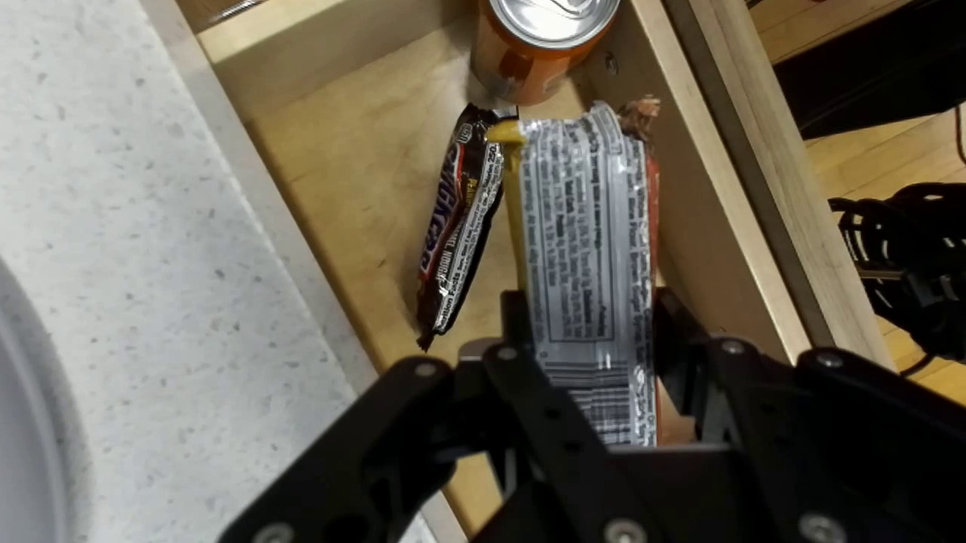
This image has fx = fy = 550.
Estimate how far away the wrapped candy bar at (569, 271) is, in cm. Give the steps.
Real size ≈ 3.8 cm
Endpoints: (518, 271), (653, 271)
Size in pixels = 653 − 518 = 135 px
Depth = focal length × real size / size in pixels = 550 × 3.8 / 135 = 15.5 cm
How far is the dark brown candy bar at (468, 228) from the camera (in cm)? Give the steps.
Real size ≈ 3.2 cm
Endpoints: (430, 219), (489, 233)
Size in pixels = √((489 − 430)² + (233 − 219)²) = 61 px
Depth = focal length × real size / size in pixels = 550 × 3.2 / 61 = 28.9 cm
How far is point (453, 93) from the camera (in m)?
0.314
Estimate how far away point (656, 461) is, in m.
0.092
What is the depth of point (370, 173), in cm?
31.5
